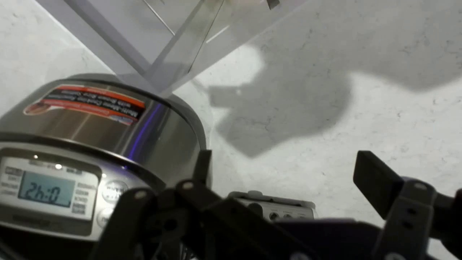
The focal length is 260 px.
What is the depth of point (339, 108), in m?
0.34
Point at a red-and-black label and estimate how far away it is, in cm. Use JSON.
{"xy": [87, 103], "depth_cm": 25.9}
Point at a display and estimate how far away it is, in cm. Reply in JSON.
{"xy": [45, 191], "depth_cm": 21.5}
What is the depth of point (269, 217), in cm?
41.7
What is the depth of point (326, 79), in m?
0.32
